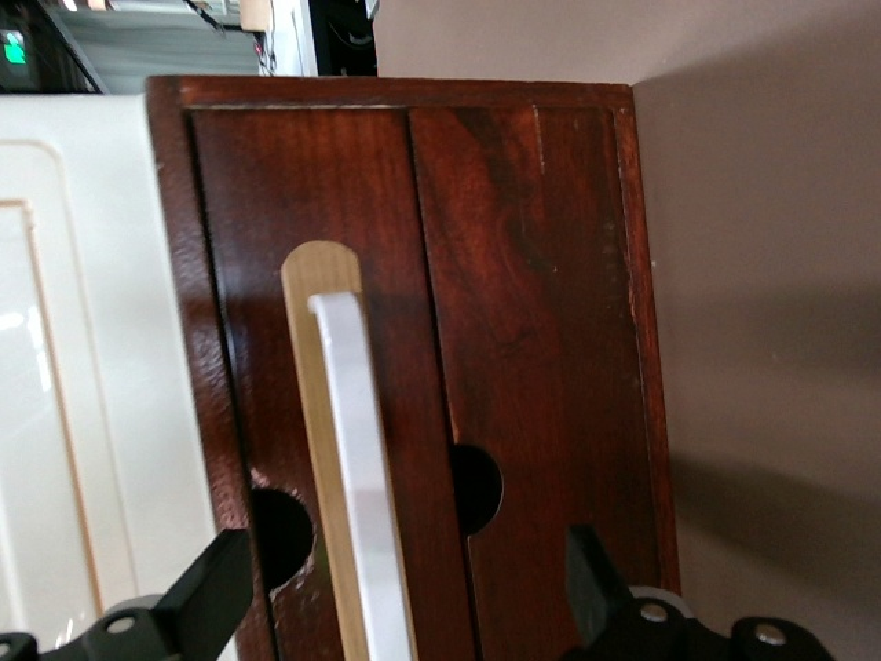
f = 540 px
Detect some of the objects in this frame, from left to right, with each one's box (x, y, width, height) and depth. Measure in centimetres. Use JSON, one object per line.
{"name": "white cabinet", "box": [0, 96, 215, 553], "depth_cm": 18.7}
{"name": "dark brown wooden cabinet", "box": [149, 78, 530, 583], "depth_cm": 23.0}
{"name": "white wooden handle", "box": [308, 292, 105, 369], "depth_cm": 18.1}

